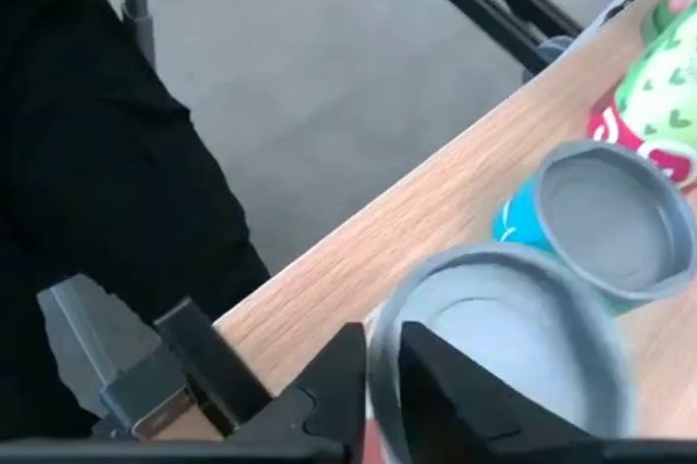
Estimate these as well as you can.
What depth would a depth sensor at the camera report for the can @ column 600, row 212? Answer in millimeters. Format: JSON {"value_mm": 183}
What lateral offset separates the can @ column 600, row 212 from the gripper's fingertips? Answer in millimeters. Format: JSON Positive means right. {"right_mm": 92}
